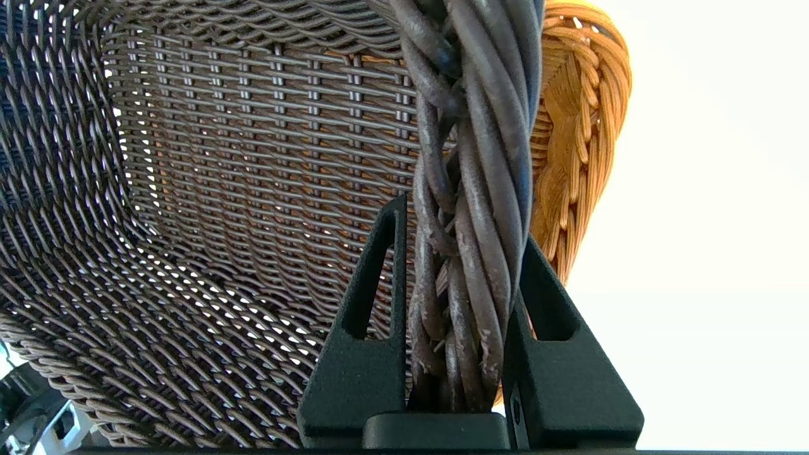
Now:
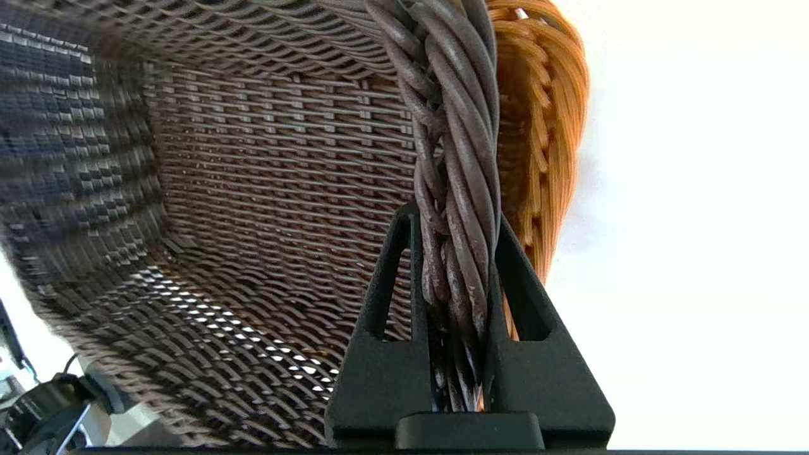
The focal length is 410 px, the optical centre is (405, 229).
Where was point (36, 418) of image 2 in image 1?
[25, 394]
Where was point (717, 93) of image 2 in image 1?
[755, 113]
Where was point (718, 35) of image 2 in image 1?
[763, 59]
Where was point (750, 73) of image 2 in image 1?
[790, 96]
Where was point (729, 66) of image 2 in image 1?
[770, 89]
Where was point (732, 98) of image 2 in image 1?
[770, 118]
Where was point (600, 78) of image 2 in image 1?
[644, 91]
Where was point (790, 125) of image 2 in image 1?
out of view
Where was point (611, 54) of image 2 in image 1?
[658, 69]
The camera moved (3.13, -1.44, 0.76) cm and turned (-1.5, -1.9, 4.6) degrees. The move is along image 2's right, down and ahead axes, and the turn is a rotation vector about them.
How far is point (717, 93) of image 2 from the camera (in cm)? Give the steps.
In image 1: (755, 113)
Lens distortion: small
Without the rotation = (755, 113) rotated by (1.5, 1.9, -4.6) degrees = (771, 68)
Parallax in x = 771 - 717 = 54 px
Pixels from centre = 771 - 405 = 366 px
Depth = (focal length · move right - pixels from centre · move ahead) / parallax = (410 · 3.13 - 366 · 0.76) / 54 = (1283.3 - 278.16) / 54 = 1005.14 / 54 = 18.6 cm
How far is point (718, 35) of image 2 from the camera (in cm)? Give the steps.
In image 1: (763, 59)
Lens distortion: small
Without the rotation = (763, 59) rotated by (1.5, 1.9, -4.6) degrees = (776, 11)
Parallax in x = 776 - 718 = 58 px
Pixels from centre = 776 - 405 = 371 px
Depth = (focal length · move right - pixels from centre · move ahead) / parallax = (410 · 3.13 - 371 · 0.76) / 58 = (1283.3 - 281.96) / 58 = 1001.34 / 58 = 17.3 cm
